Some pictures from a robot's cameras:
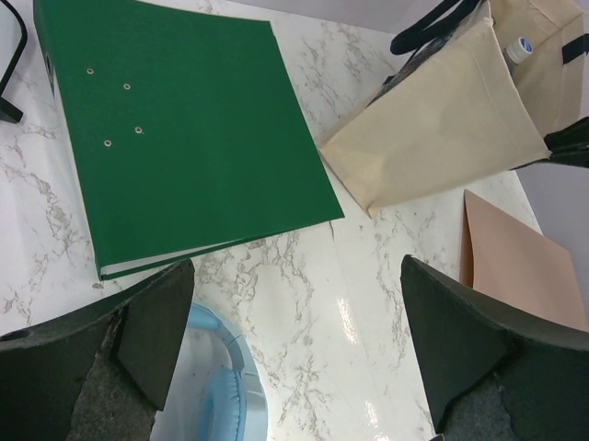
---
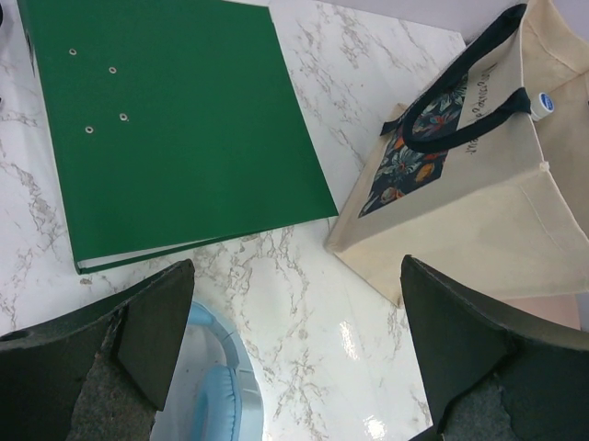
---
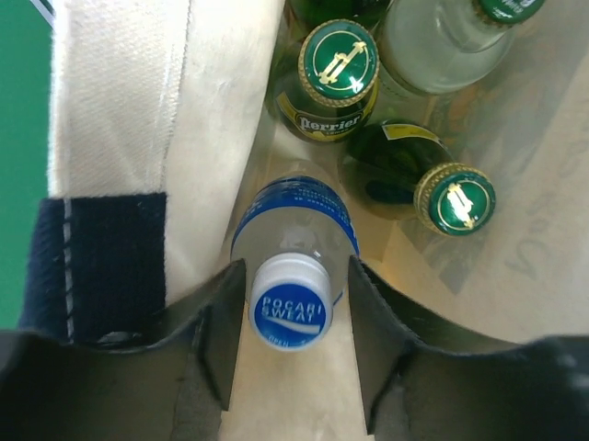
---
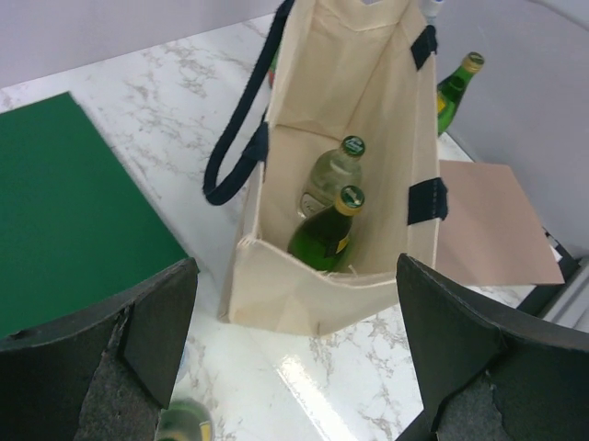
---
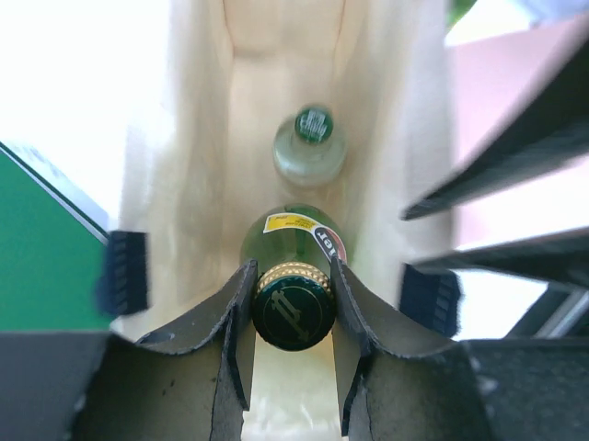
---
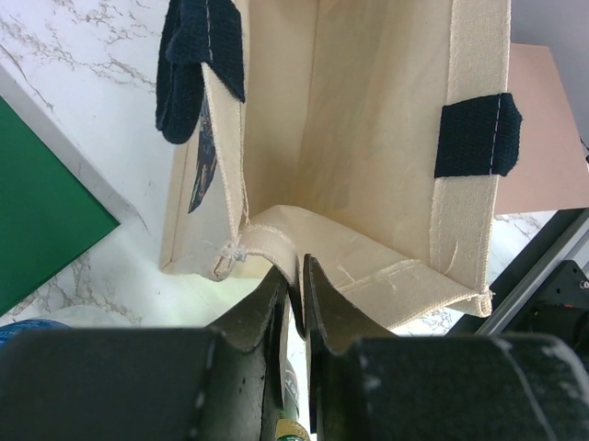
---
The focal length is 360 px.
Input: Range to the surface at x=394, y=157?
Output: about 190mm
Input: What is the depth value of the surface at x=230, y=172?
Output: about 119mm
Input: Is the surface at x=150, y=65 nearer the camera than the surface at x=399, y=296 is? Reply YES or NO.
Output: NO
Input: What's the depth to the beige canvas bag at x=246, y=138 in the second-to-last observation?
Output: about 419mm
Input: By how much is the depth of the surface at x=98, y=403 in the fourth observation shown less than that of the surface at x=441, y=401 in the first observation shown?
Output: 31mm
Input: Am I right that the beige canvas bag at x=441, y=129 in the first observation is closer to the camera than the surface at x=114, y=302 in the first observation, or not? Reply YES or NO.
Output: NO
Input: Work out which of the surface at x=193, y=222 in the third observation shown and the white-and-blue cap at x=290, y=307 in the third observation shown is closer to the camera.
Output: the surface at x=193, y=222 in the third observation shown
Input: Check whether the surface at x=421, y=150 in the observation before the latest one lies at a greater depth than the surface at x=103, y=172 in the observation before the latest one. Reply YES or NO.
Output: NO
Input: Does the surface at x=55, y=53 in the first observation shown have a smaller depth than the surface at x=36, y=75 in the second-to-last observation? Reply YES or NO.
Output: YES
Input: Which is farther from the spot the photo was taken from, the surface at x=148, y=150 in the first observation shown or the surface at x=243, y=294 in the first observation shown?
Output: the surface at x=243, y=294 in the first observation shown
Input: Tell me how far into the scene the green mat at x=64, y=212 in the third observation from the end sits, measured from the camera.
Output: about 412mm
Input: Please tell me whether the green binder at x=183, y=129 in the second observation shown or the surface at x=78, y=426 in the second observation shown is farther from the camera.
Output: the green binder at x=183, y=129 in the second observation shown
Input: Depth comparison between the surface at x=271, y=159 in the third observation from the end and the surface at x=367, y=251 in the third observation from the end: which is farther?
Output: the surface at x=271, y=159 in the third observation from the end
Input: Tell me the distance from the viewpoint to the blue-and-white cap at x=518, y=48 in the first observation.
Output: about 429mm
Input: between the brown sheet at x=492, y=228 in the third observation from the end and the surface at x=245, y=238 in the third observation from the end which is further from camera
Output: the brown sheet at x=492, y=228 in the third observation from the end
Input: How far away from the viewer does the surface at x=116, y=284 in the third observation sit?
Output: about 75mm
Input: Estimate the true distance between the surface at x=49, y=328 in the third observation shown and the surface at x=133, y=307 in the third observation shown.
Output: about 16mm
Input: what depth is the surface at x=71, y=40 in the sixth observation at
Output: about 344mm
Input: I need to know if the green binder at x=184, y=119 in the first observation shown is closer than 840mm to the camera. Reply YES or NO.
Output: YES
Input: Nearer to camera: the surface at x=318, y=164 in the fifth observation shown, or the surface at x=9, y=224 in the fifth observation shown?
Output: the surface at x=318, y=164 in the fifth observation shown
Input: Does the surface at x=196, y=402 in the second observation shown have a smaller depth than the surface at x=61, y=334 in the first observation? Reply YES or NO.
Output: NO
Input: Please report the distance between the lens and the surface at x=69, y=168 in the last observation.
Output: about 329mm
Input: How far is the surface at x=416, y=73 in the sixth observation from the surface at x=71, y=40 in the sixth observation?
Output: about 338mm
